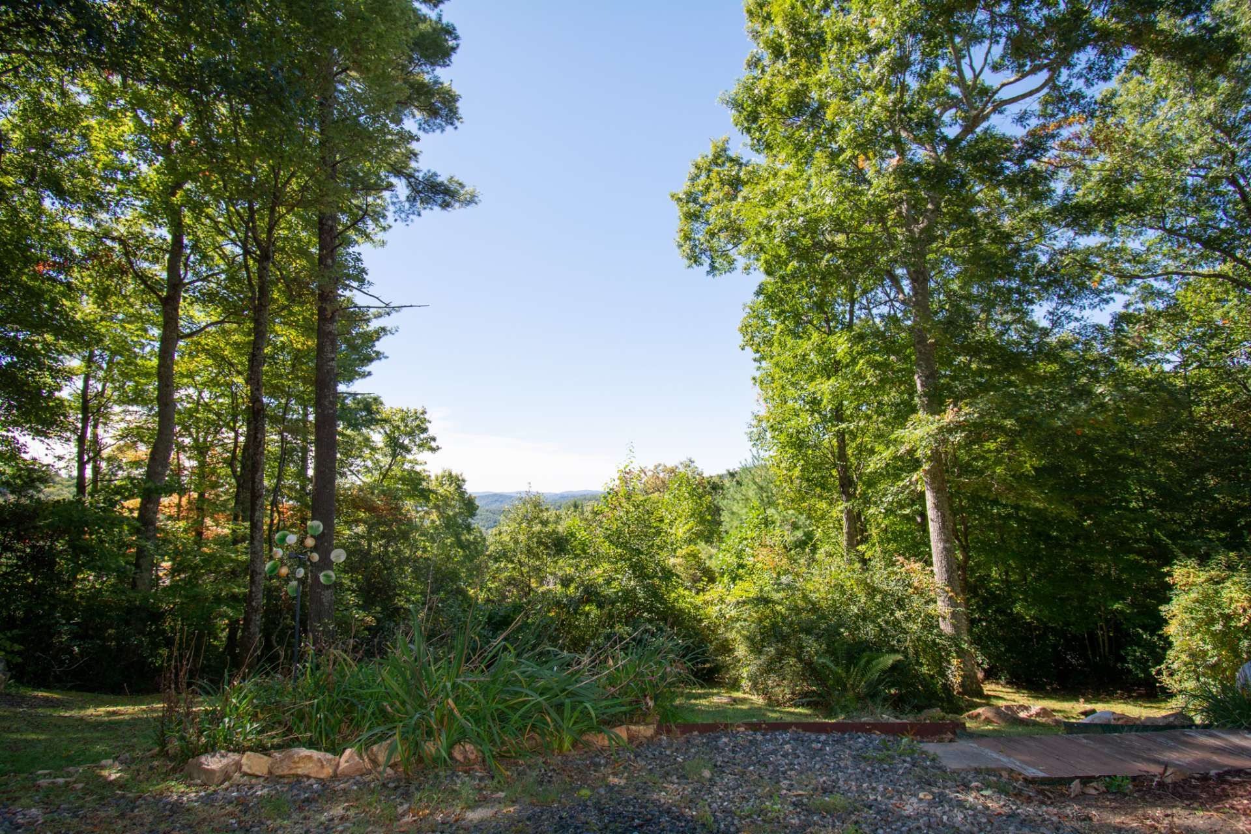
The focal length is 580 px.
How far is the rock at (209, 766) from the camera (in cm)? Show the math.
Edge pixels: (184, 771), (241, 760)
True span ≈ 35.2 cm
Span in the image = √((241 - 184)² + (771 - 760)²) = 58 px
Distance = focal length · true span / span in the image = 580 · 35.2 / 58 = 352.0 cm
